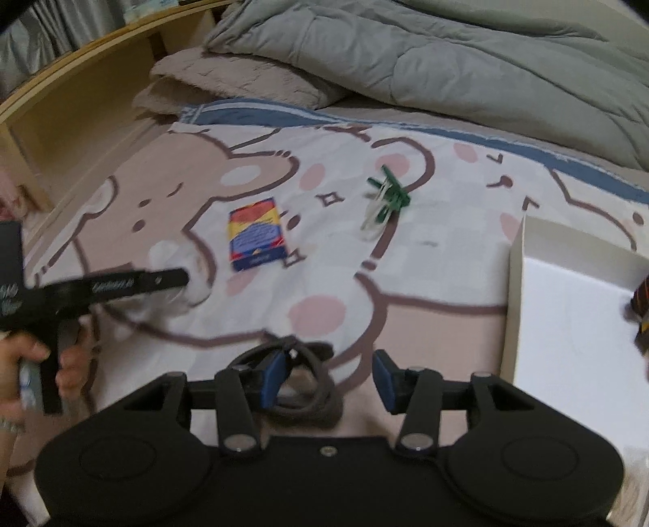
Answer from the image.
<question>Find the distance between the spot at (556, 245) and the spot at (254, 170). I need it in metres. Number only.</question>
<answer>0.396</answer>
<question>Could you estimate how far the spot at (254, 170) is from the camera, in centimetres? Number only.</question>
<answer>40.9</answer>
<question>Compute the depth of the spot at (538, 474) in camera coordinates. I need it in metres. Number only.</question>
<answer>0.039</answer>
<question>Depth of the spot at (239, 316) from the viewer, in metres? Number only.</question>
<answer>0.266</answer>
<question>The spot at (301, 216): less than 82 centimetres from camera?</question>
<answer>yes</answer>
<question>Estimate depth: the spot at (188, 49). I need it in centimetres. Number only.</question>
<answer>48.7</answer>
